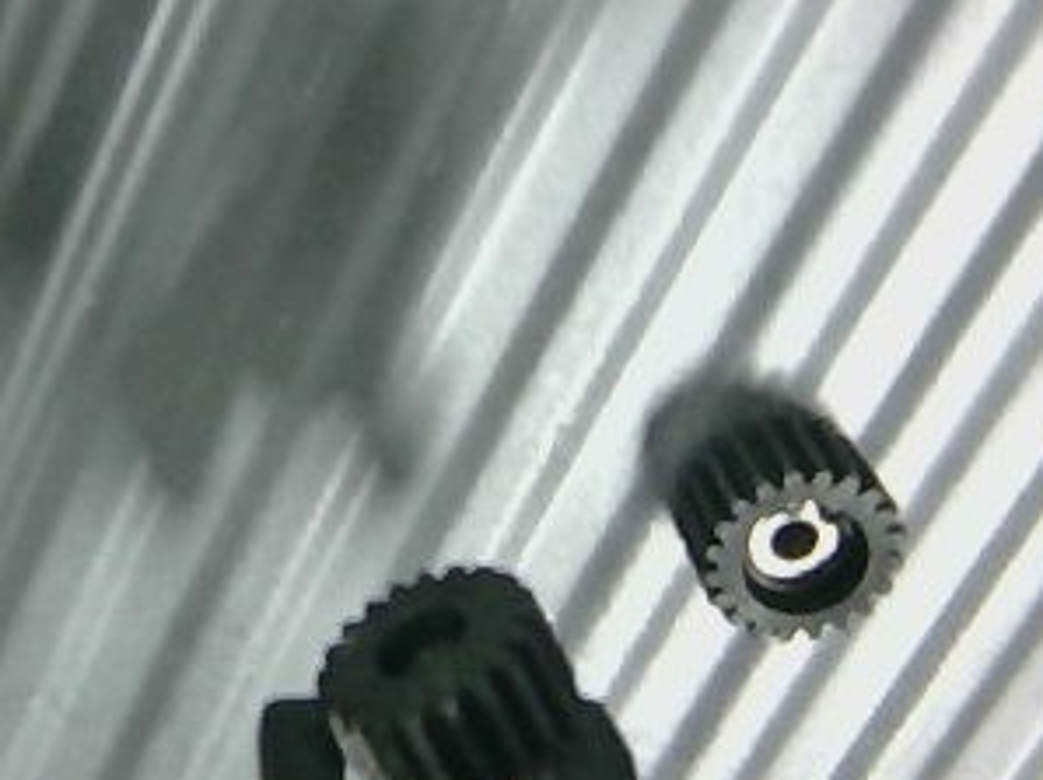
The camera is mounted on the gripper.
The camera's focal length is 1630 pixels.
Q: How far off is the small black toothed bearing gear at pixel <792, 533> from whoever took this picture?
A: About 17.3 centimeters
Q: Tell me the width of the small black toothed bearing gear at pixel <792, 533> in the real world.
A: About 2.0 centimeters
